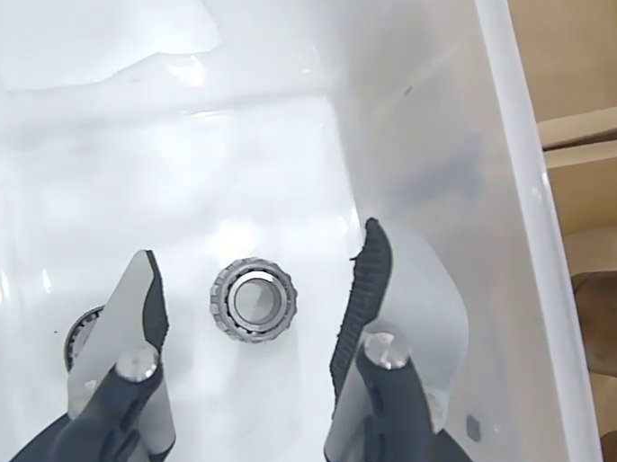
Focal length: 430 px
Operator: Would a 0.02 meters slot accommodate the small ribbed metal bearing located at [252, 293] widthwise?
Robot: no
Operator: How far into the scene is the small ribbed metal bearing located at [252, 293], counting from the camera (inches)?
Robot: I'd estimate 7.5 inches.
